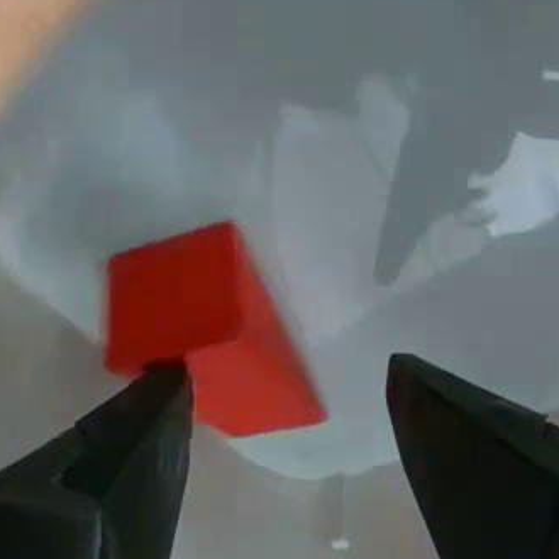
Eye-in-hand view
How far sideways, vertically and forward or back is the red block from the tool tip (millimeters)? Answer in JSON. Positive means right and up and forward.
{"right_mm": -19, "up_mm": 12, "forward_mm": 0}
